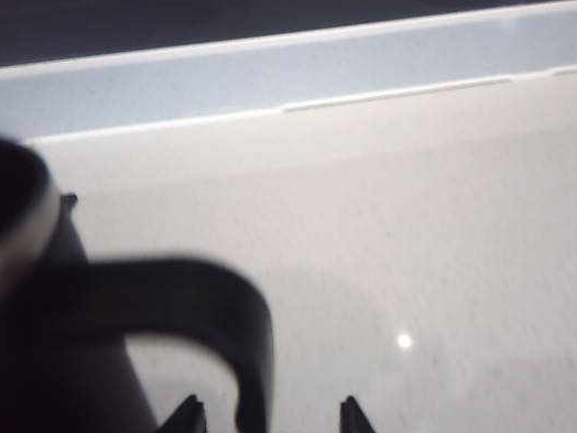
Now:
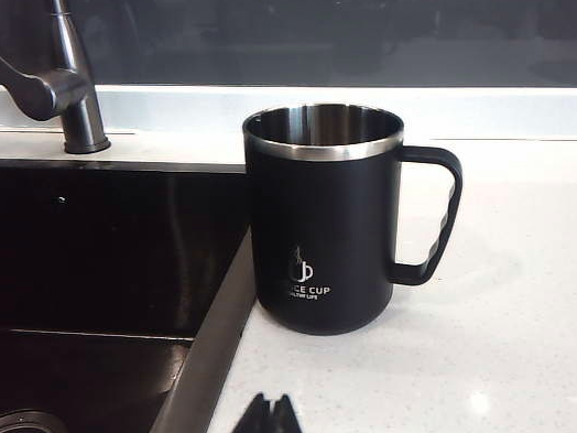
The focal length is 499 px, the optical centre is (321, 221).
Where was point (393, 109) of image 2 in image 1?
[229, 72]
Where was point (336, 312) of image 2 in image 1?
out of view
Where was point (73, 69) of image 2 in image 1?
out of view
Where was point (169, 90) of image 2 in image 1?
out of view
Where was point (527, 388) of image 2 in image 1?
out of view
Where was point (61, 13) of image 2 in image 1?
out of view
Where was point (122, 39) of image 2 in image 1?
out of view
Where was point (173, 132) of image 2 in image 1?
out of view
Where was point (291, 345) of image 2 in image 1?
out of view
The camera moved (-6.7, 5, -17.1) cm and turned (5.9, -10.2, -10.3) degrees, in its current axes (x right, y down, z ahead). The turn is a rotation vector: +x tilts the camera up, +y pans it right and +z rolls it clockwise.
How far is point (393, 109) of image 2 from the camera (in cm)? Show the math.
In image 1: (229, 72)
Lens distortion: small
With the camera's turn undone = (229, 72) rotated by (-5.9, 10.2, 10.3) degrees = (342, 122)
Parallax in x = 342 - 393 = -51 px
Pixels from centre = 342 - 321 = 21 px
Depth = (focal length · move right - pixels from centre · move ahead) / parallax = (499 · (-6.7) - 21 · (-17.1)) / (-51) = (-3343.3 - (-359.1)) / (-51) = -2984.2 / (-51) = 58.5 cm
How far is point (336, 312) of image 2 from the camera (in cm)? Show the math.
In image 1: out of view, so can't triangulate
Depth by eye ≈ 26.2 cm
